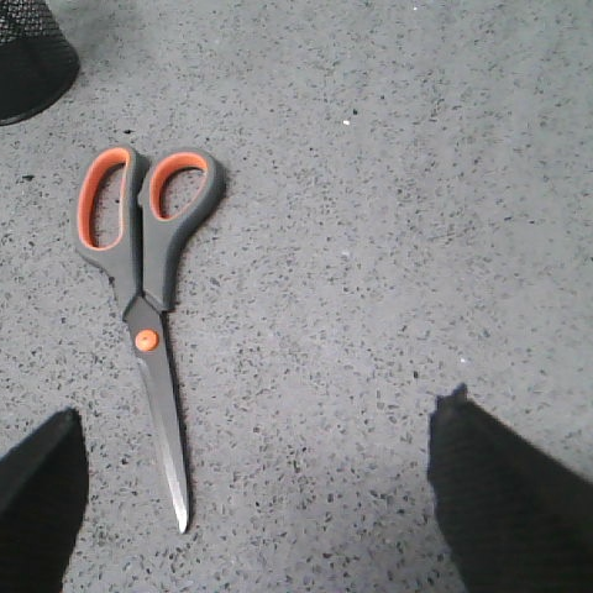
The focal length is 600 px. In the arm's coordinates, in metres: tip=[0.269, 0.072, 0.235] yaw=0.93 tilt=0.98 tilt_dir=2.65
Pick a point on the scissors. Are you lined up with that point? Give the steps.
Scissors: at (140, 260)
Going straight down, the gripper lands at: (342, 559)
Gap right in the picture ≈ -0.080 m
Gap up in the picture ≈ 0.135 m
Picture right, in the arm's axes = (cos(yaw), sin(yaw)) = (cos(0.93), sin(0.93)) = (0.598, 0.802)
Picture up, in the arm's axes = (-sin(yaw), cos(yaw)) = (-0.802, 0.598)
Move = gap right × picture right + gap up × picture up = -0.080 × (0.598, 0.802) + 0.135 × (-0.802, 0.598) = (-0.156, 0.017) m
New position = tip + move = (0.269, 0.072) + (-0.156, 0.017) = (0.113, 0.089) m
Length of the move = √((-0.156)² + 0.017²) = 0.157 m
Lined up (within 0.02 m)? 0.157 ≥ 0.02, so no
